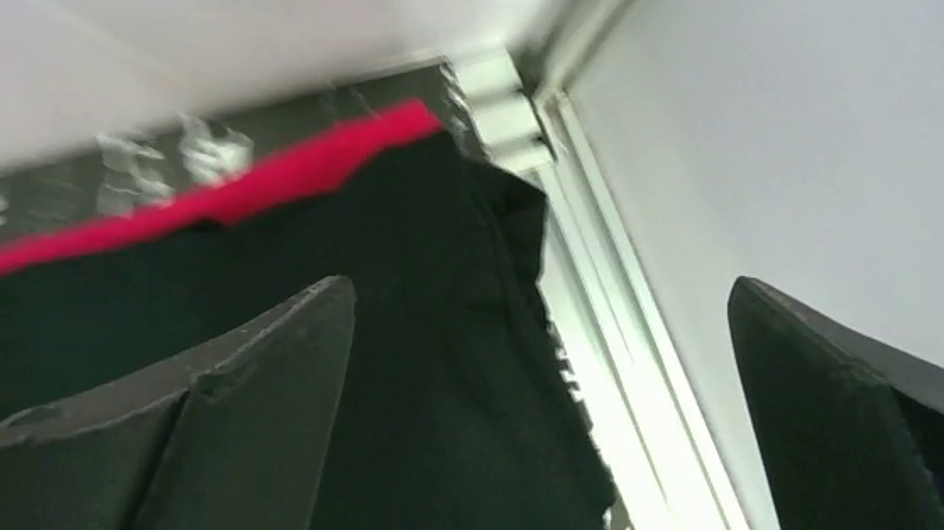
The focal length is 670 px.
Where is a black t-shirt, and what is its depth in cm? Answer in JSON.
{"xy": [423, 354], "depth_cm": 26.1}
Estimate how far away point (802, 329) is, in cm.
11.1
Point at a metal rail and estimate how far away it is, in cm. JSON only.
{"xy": [582, 303], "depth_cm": 35.7}
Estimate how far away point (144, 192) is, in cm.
29.3
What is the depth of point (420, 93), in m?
0.338
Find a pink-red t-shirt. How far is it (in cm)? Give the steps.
Position in the image: (252, 188)
Endpoints: (47, 261), (437, 120)
Size in the image = sqrt((437 - 47)**2 + (261 - 120)**2) = 415 px
Real size ~ 16.7 cm
Depth = focal length * real size / size in the image = 670 * 16.7 / 415 = 27.0 cm
